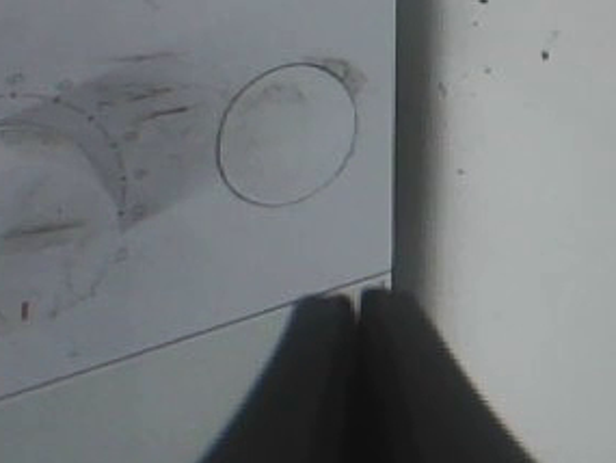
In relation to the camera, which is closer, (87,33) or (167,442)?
(87,33)

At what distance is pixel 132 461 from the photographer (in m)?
0.270

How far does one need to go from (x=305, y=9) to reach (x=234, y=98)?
0.082 feet

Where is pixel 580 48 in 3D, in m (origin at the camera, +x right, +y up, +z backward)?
(0.055, 0.037, -0.215)

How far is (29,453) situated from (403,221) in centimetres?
11.6

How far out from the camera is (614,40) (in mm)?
205

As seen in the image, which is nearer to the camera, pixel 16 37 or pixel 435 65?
pixel 16 37

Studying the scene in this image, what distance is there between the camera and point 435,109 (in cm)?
27.3

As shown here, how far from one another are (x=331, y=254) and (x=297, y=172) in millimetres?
27

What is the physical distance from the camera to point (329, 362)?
0.101 m

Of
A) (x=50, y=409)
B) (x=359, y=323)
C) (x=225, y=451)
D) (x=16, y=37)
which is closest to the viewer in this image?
(x=225, y=451)

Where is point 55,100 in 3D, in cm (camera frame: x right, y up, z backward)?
(-5.0, 2.6, -21.5)

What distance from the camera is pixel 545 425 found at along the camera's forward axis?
267mm

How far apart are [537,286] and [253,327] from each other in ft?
0.225

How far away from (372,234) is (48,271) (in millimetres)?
88

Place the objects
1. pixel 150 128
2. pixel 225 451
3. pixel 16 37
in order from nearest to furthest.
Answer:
pixel 225 451
pixel 16 37
pixel 150 128

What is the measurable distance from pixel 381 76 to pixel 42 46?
8.0cm

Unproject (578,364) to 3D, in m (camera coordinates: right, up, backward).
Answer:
(0.061, -0.030, -0.247)

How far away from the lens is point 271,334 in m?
0.271

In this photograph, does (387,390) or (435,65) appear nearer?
(387,390)

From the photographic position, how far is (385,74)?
25.0 cm

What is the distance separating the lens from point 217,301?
258mm

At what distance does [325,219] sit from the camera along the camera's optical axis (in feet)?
0.857
